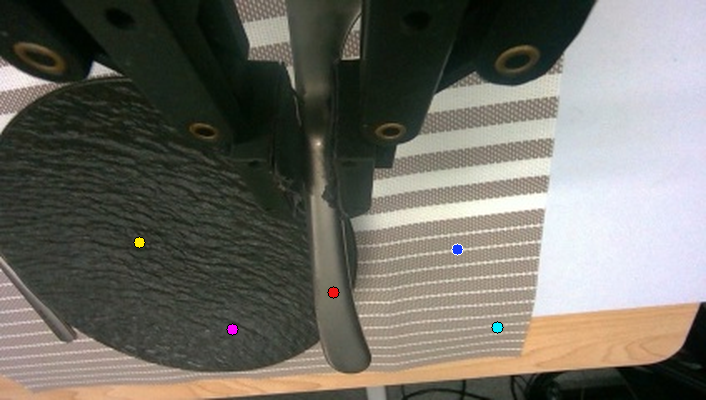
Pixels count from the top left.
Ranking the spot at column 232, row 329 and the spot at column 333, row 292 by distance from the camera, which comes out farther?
spot at column 232, row 329
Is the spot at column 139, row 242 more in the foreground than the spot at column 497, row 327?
Yes.
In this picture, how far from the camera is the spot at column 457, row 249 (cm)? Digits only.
23.4
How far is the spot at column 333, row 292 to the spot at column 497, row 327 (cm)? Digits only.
20.4
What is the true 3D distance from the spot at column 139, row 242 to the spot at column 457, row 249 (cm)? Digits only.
20.1
